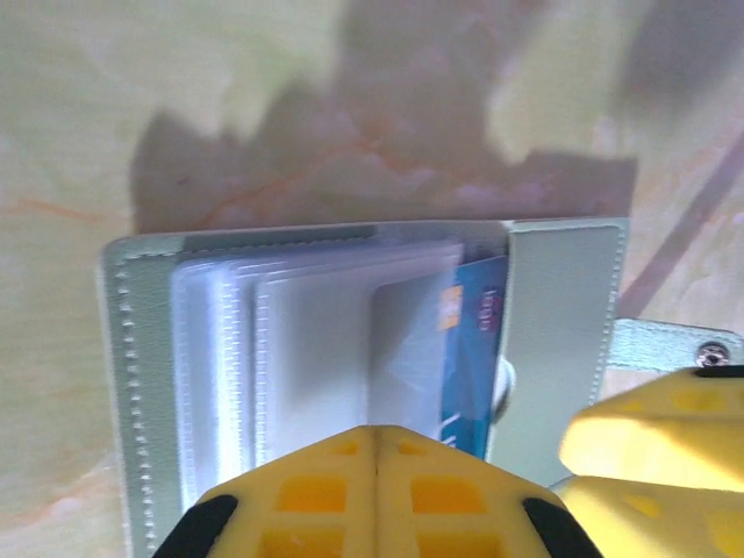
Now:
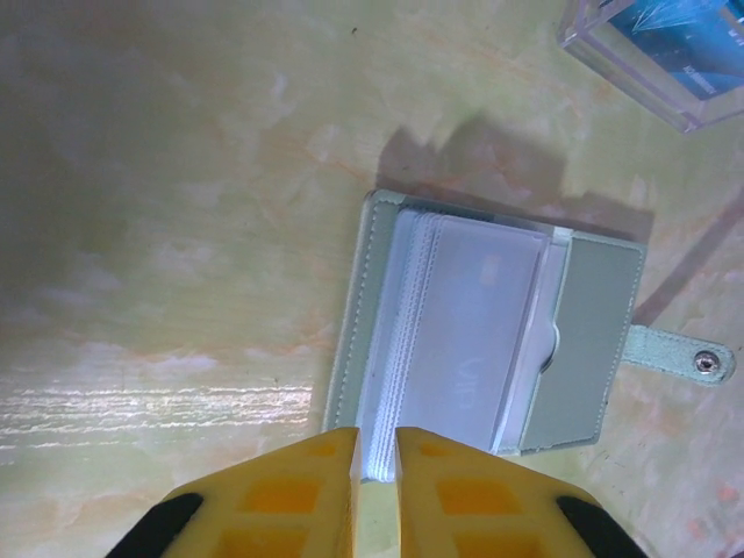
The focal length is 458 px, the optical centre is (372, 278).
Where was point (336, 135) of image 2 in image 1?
[4, 152]
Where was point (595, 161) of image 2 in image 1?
[534, 102]
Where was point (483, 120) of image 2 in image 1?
[320, 71]
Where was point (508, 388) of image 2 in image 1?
hidden
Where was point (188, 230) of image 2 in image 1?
out of view
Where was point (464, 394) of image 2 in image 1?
hidden
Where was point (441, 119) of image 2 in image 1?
[233, 83]
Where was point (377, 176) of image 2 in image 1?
[130, 206]
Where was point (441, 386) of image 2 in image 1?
hidden
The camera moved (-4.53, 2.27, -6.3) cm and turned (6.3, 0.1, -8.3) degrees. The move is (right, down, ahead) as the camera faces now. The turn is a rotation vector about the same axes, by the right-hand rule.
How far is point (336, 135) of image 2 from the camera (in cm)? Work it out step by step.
In image 1: (4, 152)
Lens distortion: small
Without the rotation = (4, 152) rotated by (-6.3, -0.1, 8.3) degrees = (31, 155)
Shift in x = 31 - 336 = -305 px
Pixels from centre = 31 - 372 = -341 px
Depth = (focal length × move right - pixels from centre × move ahead) / shift = (458 × (-4.53) - (-341) × (-6.3)) / (-305) = (-2074.74 - 2148.3) / (-305) = -4223.04 / (-305) = 13.8 cm
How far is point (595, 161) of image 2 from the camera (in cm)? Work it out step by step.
In image 1: (534, 102)
Lens distortion: small
Without the rotation = (534, 102) rotated by (-6.3, -0.1, 8.3) degrees = (547, 182)
Shift in x = 547 - 595 = -48 px
Pixels from centre = 547 - 372 = 175 px
Depth = (focal length × move right - pixels from centre × move ahead) / shift = (458 × (-4.53) - 175 × (-6.3)) / (-48) = (-2074.74 - (-1102.5)) / (-48) = -972.24 / (-48) = 20.3 cm
